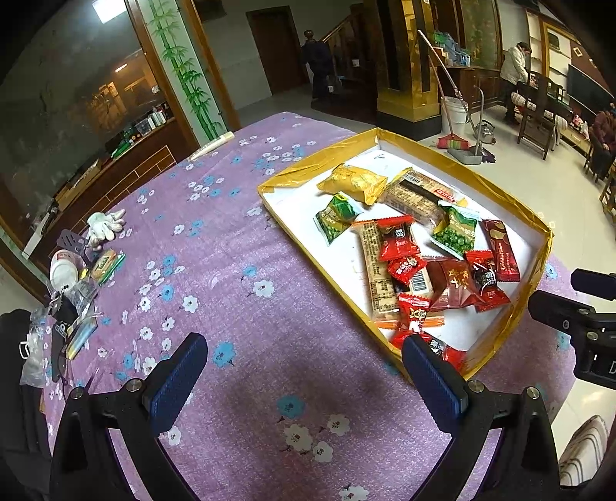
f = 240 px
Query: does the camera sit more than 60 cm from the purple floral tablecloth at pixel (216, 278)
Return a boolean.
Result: false
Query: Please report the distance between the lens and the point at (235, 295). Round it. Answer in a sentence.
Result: From the look of it, the point at (235, 295) is 26 cm from the camera.
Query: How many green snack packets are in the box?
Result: Two
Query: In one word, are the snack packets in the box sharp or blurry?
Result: Sharp
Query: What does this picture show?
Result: A robot gripper reaches over a table with a purple floral cloth, where a shallow white box edged in yellow tape holds assorted packaged snacks.
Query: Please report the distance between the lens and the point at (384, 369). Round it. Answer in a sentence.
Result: In camera coordinates, the point at (384, 369) has a depth of 18 cm.
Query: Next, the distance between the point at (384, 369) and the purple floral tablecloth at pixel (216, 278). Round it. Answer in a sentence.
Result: Measured point to point, the point at (384, 369) and the purple floral tablecloth at pixel (216, 278) are 22 cm apart.
